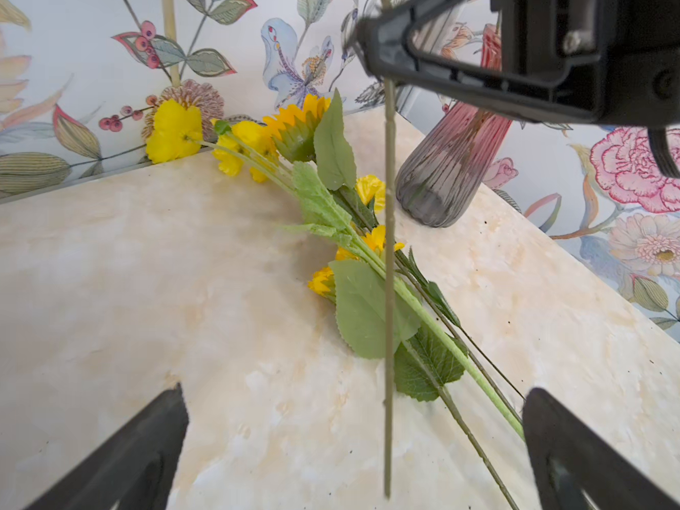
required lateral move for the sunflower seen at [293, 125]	left
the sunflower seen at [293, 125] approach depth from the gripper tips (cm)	27.7
